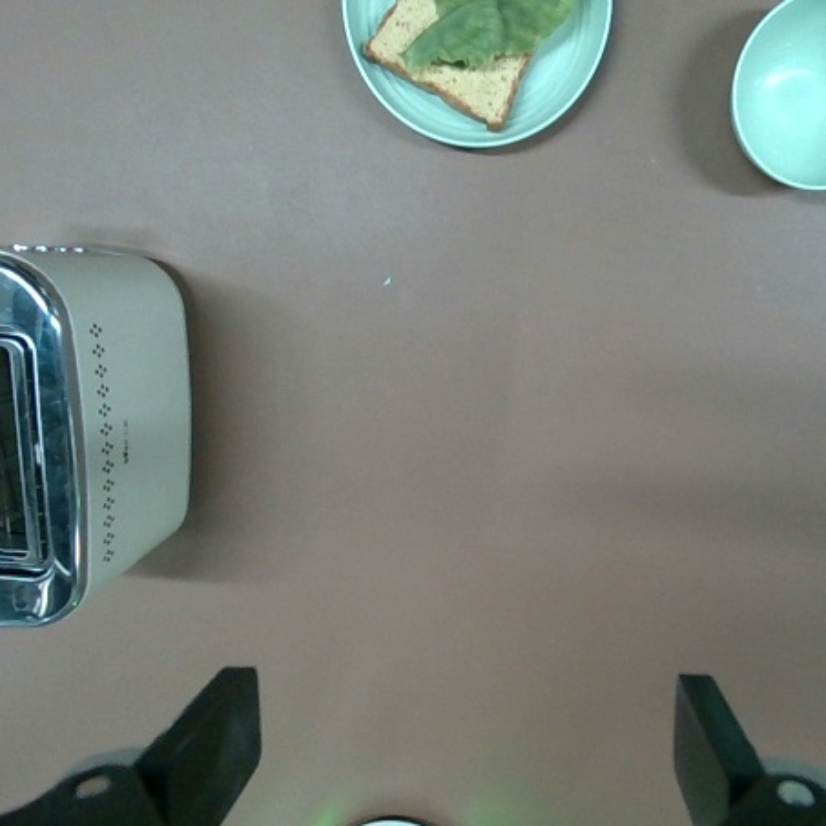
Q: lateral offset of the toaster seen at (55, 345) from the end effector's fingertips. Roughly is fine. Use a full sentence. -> In the left-right direction, the toaster seen at (55, 345) is displaced from the claw by 27 centimeters to the left.
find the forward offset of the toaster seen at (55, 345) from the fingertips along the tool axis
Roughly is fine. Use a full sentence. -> The toaster seen at (55, 345) lies ahead of the gripper tips, along the gripper axis, by 27 centimeters.
